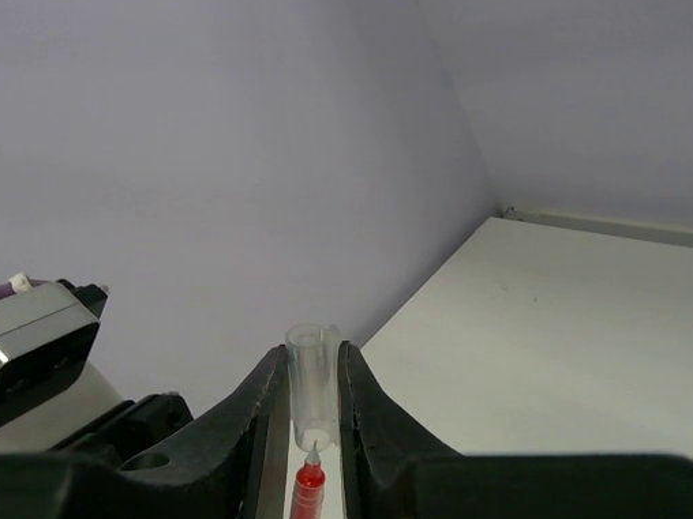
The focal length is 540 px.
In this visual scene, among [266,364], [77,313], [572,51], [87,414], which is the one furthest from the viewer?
[572,51]

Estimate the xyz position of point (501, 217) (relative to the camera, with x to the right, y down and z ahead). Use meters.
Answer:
(0.255, -0.069, 0.901)

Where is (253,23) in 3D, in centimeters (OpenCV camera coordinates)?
(-10.7, -26.9, 62.8)

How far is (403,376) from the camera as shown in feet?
2.274

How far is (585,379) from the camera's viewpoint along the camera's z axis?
0.562 meters

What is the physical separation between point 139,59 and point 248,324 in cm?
33.3

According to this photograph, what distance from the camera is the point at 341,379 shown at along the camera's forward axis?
116 mm

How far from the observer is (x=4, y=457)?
3.4cm

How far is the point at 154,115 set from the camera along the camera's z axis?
1.926 ft

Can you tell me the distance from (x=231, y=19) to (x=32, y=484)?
65.6 centimetres

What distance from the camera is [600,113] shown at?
0.663 metres

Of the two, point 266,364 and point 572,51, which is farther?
point 572,51

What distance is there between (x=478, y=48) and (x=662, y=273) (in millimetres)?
366

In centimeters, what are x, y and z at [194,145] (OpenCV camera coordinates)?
(-17.3, -13.0, 61.6)

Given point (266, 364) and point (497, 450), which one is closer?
point (266, 364)

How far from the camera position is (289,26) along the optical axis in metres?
0.652

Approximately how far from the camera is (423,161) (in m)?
0.798

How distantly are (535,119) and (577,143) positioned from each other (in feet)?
0.213

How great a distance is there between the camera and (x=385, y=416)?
0.307 feet

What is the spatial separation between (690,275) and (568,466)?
68.1cm

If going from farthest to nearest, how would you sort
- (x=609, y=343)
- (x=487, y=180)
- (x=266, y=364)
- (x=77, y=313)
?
1. (x=487, y=180)
2. (x=609, y=343)
3. (x=77, y=313)
4. (x=266, y=364)

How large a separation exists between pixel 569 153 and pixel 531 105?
0.082 metres

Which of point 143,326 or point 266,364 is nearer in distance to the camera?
point 266,364
